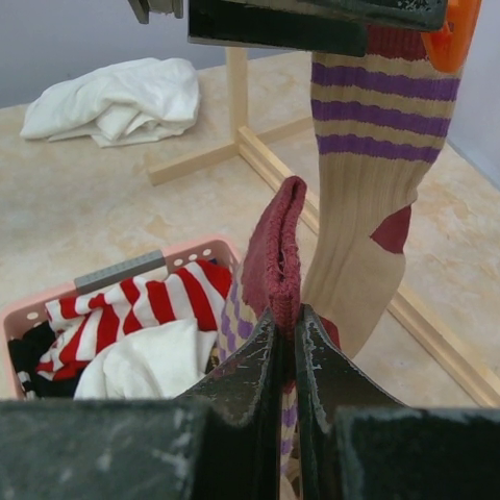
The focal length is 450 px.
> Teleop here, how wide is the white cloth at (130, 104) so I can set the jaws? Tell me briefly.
11.2 cm
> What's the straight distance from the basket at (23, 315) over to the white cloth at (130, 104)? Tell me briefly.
Somewhere around 34.6 cm.
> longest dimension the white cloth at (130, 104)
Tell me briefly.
I make the white cloth at (130, 104) about 24.6 cm.
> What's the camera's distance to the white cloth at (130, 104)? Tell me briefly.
Approximately 61.4 cm.
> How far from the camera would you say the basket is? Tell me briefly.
I'd estimate 38.1 cm.
